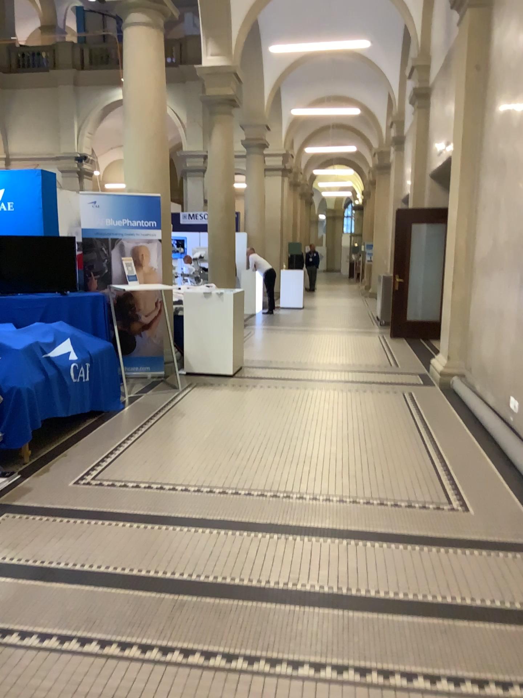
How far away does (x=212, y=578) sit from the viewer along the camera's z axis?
8.65 ft

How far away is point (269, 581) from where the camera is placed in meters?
2.62

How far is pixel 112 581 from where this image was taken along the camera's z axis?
2586mm

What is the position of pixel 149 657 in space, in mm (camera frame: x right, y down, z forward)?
(-403, 1149, 2102)

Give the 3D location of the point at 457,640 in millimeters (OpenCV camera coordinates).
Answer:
(759, 1151, 2221)

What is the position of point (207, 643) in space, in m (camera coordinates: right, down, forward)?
(-0.20, 1.14, 2.18)

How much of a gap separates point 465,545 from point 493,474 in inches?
44.3

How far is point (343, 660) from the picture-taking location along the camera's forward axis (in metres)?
2.10

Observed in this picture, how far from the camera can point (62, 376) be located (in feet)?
14.2

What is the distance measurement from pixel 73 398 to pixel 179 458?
1008 millimetres

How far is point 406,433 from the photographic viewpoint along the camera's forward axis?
4.72 metres

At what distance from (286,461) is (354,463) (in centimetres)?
48

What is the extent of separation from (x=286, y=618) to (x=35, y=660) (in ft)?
3.12

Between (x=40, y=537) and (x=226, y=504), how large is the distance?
102cm

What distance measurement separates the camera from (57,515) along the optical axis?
3.19m

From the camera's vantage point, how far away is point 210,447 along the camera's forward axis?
4.38m

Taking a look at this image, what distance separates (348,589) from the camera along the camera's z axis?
2564 millimetres
